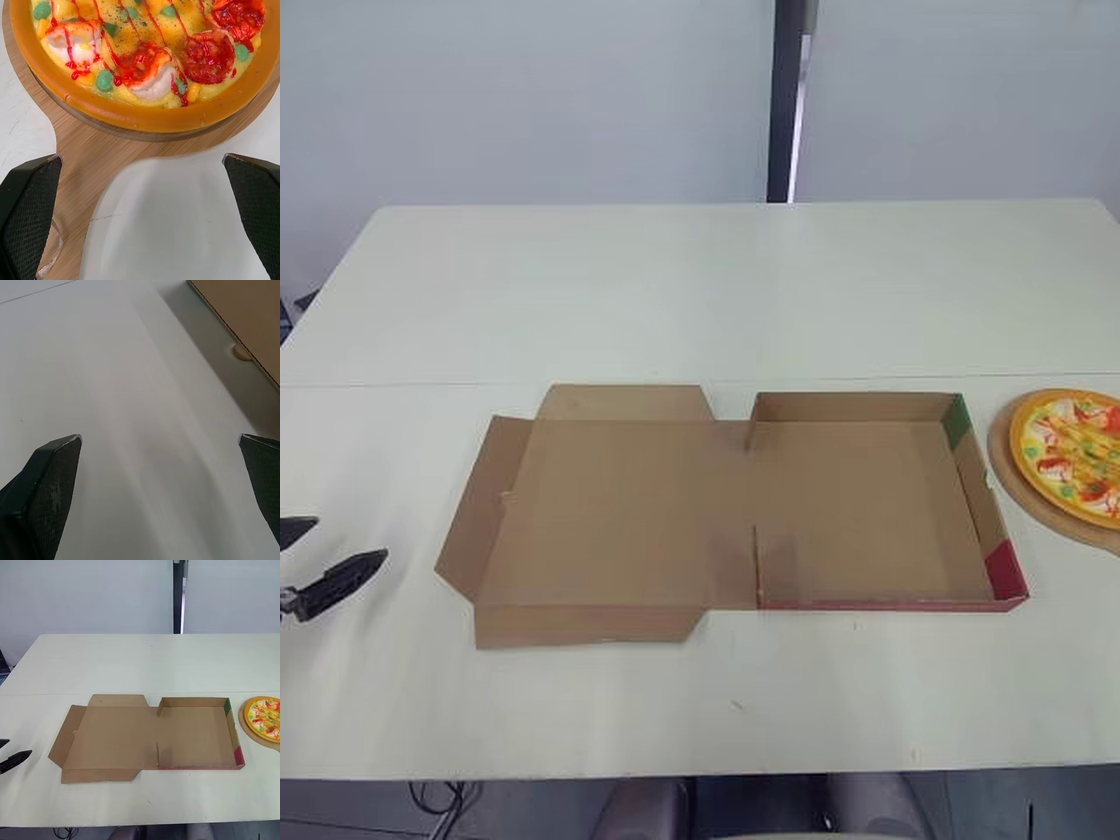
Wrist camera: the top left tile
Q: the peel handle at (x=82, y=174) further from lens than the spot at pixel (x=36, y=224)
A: Yes
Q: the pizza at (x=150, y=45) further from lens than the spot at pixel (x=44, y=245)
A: Yes
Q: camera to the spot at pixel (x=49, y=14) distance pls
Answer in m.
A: ~0.137 m
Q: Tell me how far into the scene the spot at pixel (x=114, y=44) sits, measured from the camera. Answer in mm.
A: ~139 mm
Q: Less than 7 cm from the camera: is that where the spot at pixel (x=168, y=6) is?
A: No
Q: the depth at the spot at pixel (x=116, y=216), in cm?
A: ~14.4 cm
